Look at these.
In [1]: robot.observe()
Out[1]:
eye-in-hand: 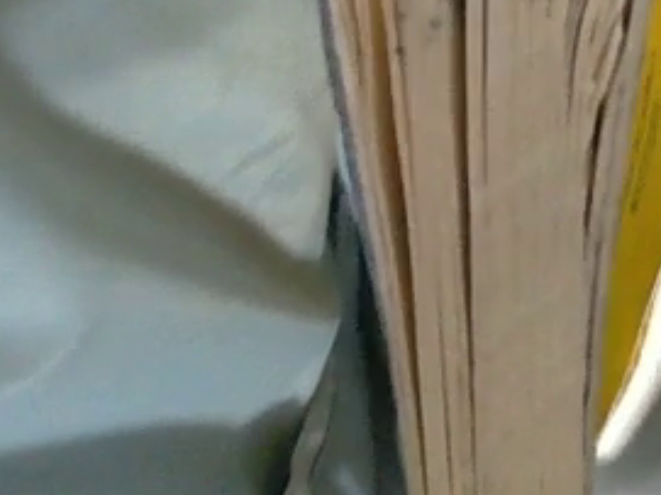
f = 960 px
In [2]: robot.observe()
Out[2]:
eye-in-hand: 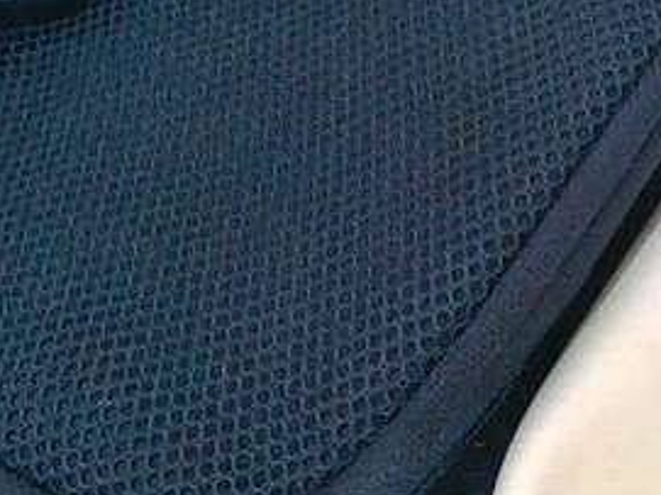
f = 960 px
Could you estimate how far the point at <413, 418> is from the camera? 10.2 cm
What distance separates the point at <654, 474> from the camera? 10.5 cm
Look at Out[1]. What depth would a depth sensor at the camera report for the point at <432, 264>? 5.3 cm
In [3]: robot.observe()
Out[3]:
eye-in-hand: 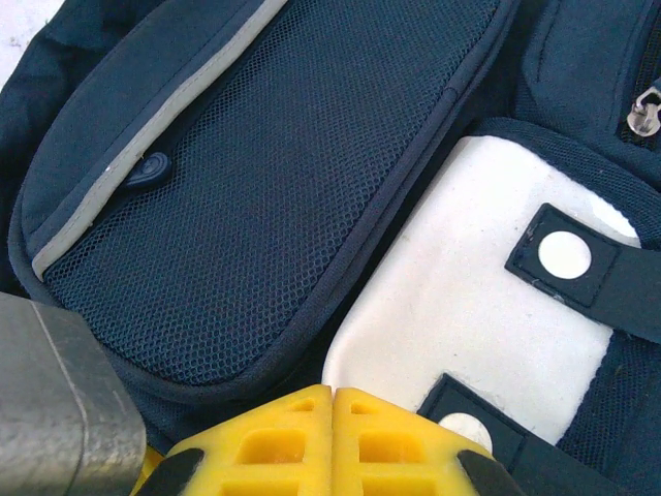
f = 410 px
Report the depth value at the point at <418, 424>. 7.2 cm
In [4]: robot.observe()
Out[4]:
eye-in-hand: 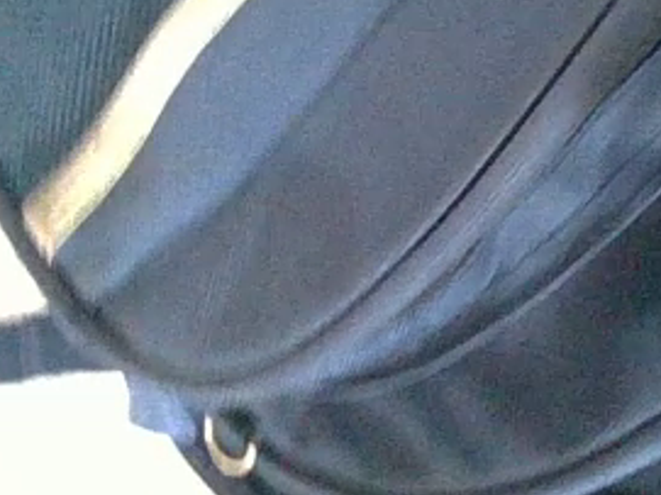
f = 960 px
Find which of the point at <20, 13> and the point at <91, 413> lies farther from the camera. the point at <91, 413>
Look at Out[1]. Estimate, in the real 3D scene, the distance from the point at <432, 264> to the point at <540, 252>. 0.6 cm
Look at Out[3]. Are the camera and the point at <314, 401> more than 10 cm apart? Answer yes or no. no
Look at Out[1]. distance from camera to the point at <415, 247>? 5.3 cm
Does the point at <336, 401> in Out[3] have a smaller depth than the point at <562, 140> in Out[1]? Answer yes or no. no
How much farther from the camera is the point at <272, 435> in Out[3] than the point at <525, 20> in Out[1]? 2.0 cm
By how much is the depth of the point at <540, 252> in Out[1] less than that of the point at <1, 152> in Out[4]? 13.3 cm
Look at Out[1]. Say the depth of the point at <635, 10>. 5.0 cm
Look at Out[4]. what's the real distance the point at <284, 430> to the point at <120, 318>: 3.6 cm
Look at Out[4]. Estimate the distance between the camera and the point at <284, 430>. 18.1 cm
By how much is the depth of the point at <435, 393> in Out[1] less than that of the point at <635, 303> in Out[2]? 5.3 cm
